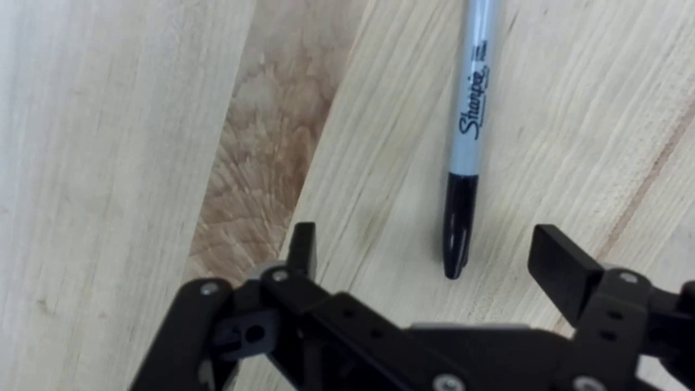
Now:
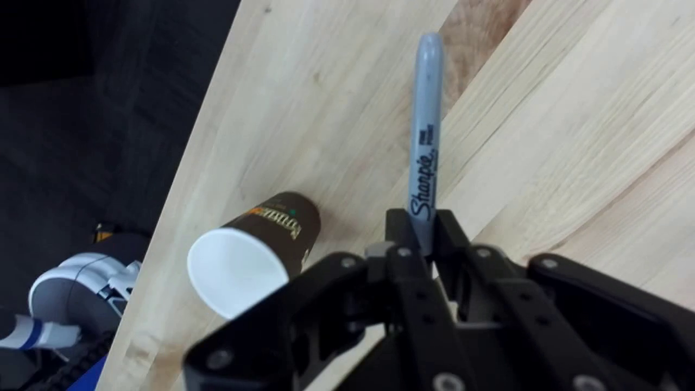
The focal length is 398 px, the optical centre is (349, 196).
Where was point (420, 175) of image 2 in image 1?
moved
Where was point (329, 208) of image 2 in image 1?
out of view
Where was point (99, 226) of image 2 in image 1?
out of view
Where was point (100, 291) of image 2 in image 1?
out of view
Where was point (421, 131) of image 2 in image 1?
moved
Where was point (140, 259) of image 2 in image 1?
out of view
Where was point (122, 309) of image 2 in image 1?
out of view
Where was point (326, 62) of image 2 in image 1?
[49, 281]
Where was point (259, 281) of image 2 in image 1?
out of view
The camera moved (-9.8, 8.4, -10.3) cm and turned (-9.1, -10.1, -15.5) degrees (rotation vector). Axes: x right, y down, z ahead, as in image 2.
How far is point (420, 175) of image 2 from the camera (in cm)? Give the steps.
In image 1: it moved, so can't triangulate
Depth by eye ≈ 16.2 cm
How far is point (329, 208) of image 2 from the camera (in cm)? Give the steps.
In image 1: out of view, so can't triangulate
Depth by eye ≈ 38.9 cm
